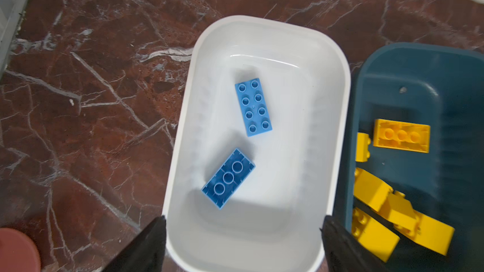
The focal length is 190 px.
A gripper sweeps horizontally across the image from the left edge to the right edge. Which does it pass first, the blue brick at (230, 176) or the yellow lego at (395, 134)?
The blue brick

Which vertical edge of the picture, right or left, is furthest from the yellow lego at (395, 134)?
Left

If y grows downward from the top of the photo, does the blue brick at (230, 176) have a smaller y than the yellow lego at (395, 134)?
No

